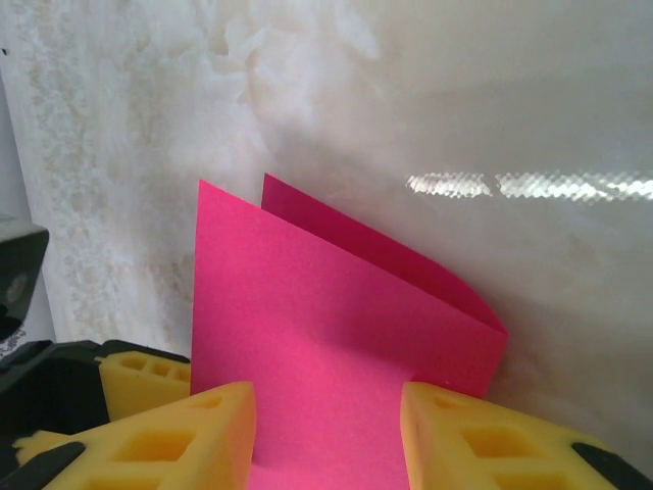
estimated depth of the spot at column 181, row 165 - 18.7 cm.
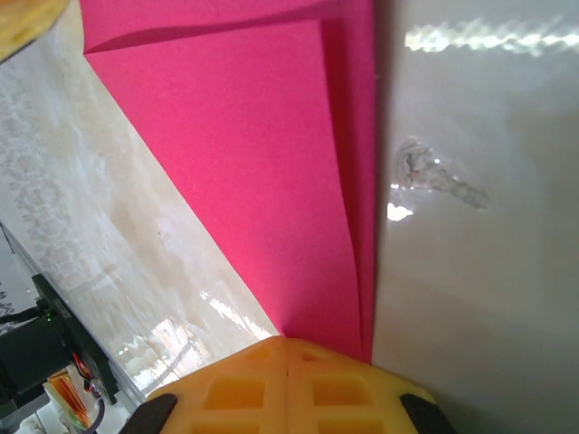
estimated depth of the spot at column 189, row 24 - 6.8 cm.
